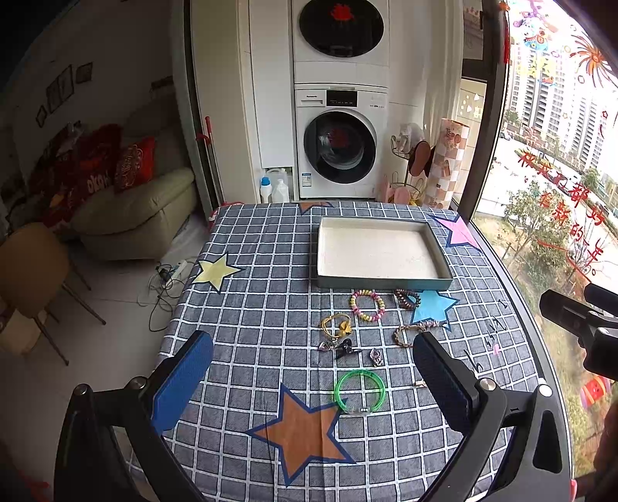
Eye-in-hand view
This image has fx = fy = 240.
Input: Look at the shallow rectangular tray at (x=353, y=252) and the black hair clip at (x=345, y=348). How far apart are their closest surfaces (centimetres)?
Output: 11.6
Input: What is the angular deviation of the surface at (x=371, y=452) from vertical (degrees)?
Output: 90
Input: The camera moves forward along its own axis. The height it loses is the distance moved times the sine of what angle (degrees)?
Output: 42
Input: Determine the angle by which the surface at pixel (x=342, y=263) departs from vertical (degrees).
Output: 88
